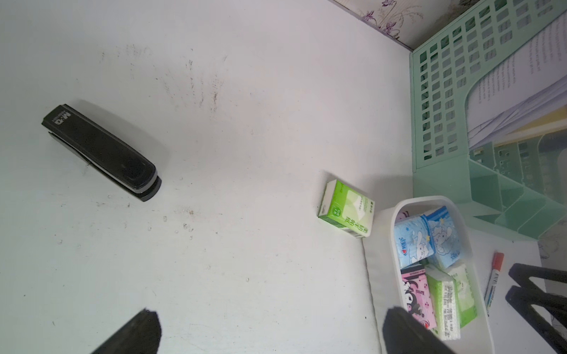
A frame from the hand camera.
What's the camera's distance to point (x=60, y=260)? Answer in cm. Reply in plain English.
In this image, the depth of point (x=60, y=260) is roughly 20.7 centimeters.
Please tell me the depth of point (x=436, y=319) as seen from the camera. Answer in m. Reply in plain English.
Along the camera's viewing axis, point (x=436, y=319) is 0.317 meters out.
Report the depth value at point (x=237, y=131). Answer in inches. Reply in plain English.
Measured from the camera, point (x=237, y=131) is 12.3 inches away.
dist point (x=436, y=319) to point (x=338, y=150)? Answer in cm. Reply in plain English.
The distance from point (x=436, y=319) to point (x=338, y=150) is 25.1 centimeters.
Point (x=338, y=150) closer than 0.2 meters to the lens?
no
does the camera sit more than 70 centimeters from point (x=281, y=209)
no
